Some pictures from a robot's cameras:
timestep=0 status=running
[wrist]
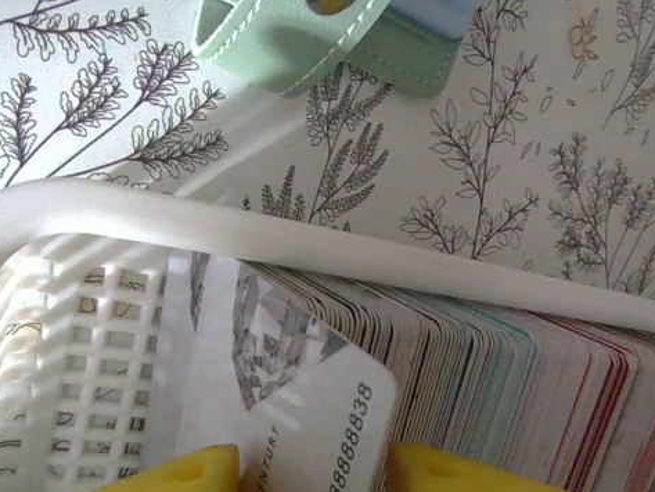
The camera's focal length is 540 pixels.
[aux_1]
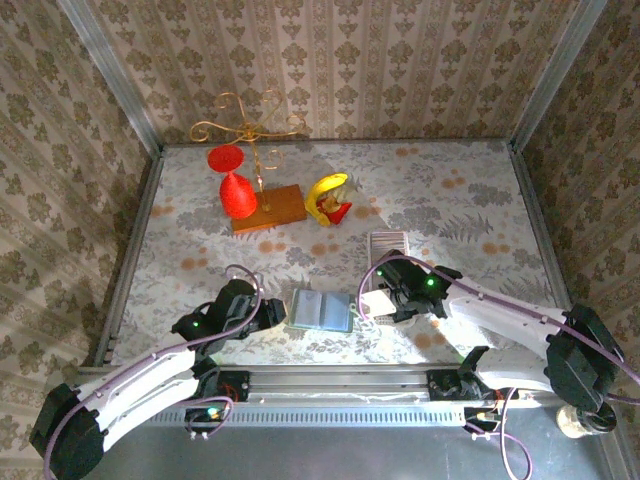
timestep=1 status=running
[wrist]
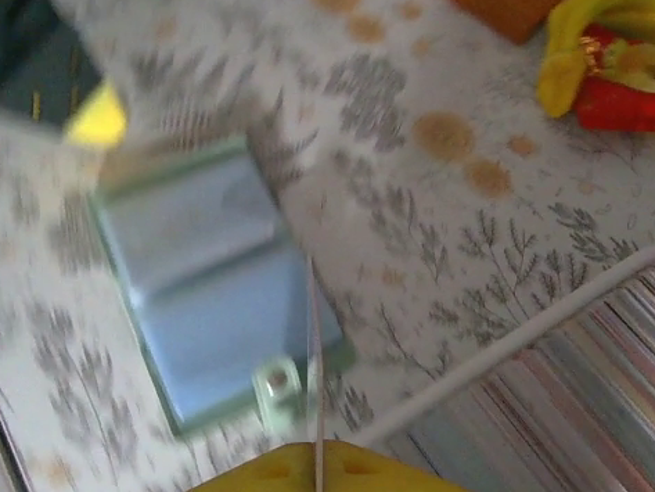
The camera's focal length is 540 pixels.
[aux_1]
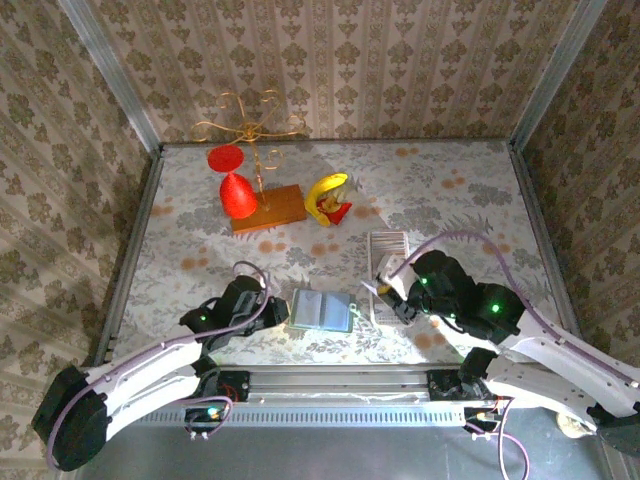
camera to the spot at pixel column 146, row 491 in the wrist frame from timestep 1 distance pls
approx. 259 mm

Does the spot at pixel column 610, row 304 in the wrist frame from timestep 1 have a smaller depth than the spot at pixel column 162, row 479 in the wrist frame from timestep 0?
no

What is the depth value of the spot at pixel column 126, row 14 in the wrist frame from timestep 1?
approx. 395 mm

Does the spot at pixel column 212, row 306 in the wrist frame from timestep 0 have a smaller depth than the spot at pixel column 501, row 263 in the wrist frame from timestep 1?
yes

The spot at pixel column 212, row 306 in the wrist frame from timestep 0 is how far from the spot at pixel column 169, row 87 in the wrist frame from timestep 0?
approx. 50 mm

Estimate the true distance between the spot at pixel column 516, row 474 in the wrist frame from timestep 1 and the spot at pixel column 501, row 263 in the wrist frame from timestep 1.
approx. 138 mm

